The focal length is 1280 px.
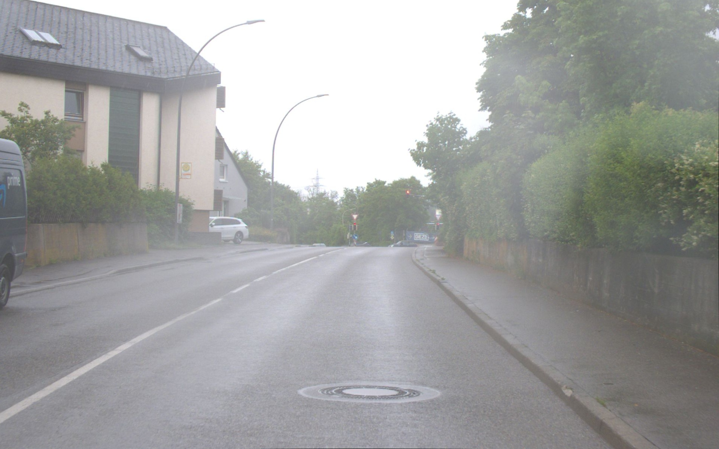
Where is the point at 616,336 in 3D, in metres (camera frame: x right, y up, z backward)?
(2.85, -1.28, -14.09)

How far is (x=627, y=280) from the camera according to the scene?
1695cm

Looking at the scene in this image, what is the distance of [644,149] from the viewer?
14973 mm

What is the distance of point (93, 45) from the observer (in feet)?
196

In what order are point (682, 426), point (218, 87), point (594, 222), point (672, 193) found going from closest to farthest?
point (682, 426), point (672, 193), point (594, 222), point (218, 87)

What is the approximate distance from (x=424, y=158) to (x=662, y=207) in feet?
100

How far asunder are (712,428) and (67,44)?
52.6 m

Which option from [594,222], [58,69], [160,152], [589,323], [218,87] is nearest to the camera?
[589,323]

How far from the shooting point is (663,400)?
939 cm

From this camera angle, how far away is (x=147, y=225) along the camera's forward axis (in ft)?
145

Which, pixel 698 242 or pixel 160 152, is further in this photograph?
pixel 160 152

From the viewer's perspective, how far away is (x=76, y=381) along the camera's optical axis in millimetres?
11122

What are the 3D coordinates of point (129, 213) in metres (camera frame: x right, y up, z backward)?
(-7.28, 0.22, -41.09)

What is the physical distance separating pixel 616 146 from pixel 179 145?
48.8 meters

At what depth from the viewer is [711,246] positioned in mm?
12753

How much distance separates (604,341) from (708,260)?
1438 mm

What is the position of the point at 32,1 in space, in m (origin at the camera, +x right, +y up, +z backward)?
(-15.46, 10.34, -61.14)

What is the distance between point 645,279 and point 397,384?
572 centimetres

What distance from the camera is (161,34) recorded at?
66114mm

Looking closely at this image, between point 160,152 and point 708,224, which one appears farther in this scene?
point 160,152

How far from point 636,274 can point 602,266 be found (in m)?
2.28

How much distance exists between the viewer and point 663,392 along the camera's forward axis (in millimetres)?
9859

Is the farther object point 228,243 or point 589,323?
point 228,243
